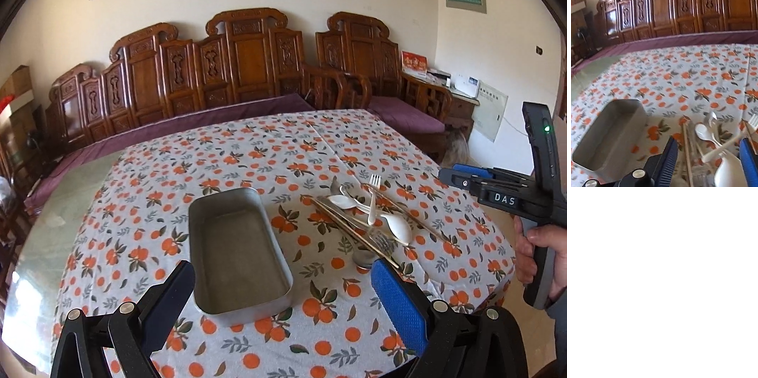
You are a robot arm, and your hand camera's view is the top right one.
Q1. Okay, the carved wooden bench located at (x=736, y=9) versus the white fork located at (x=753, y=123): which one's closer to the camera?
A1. Of the carved wooden bench located at (x=736, y=9) and the white fork located at (x=753, y=123), the camera is closer to the white fork.

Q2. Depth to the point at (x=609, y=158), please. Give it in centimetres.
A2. The point at (x=609, y=158) has a depth from the camera of 28.5 cm.

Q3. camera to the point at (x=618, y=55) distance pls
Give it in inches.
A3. The z-distance from the camera to the point at (x=618, y=55) is 39.4 in.

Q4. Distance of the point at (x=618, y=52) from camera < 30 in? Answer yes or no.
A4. No.

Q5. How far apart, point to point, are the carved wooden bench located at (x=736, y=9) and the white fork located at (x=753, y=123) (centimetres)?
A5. The Euclidean distance from the carved wooden bench located at (x=736, y=9) to the white fork located at (x=753, y=123) measures 113.7 cm.

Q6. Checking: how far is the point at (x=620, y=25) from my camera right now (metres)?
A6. From the viewpoint of this photo, the point at (x=620, y=25) is 1.753 m away.

